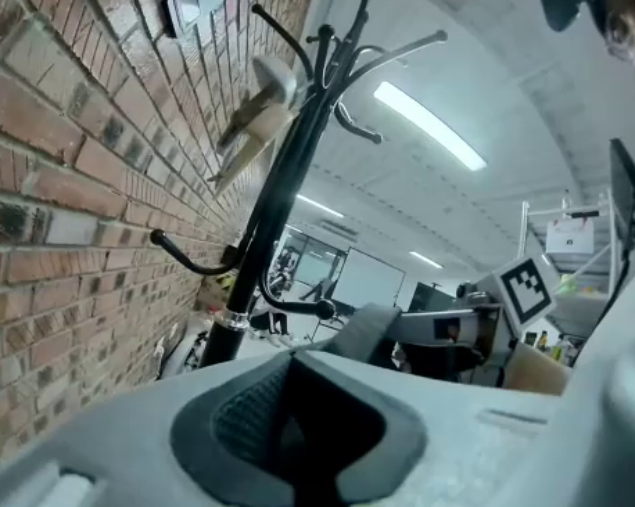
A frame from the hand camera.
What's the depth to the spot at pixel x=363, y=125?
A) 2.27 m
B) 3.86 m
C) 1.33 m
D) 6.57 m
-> A
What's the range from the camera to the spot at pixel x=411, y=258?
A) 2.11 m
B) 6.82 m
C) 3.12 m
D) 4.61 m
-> D
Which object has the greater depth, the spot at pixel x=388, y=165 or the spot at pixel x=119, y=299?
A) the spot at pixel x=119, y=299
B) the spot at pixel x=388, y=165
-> B
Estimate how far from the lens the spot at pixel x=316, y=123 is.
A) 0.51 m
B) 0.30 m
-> B
